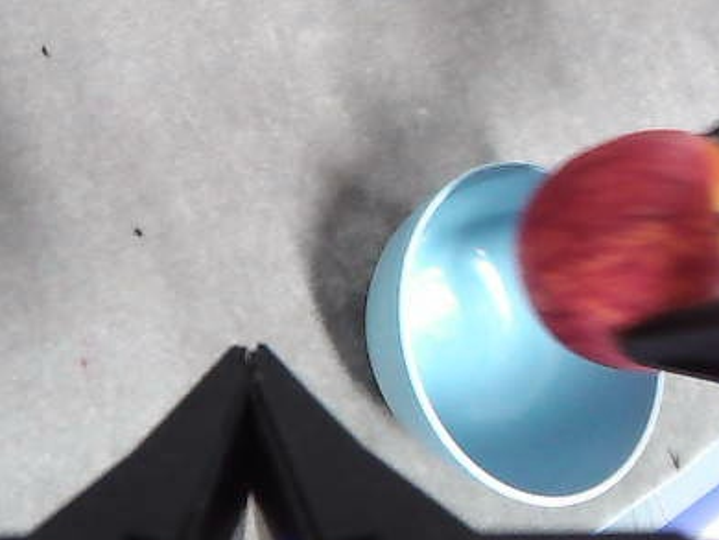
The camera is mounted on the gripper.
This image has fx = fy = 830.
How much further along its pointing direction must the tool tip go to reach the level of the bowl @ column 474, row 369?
193mm.
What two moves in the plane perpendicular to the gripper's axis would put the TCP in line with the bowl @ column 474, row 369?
Right by 92mm and down by 113mm.
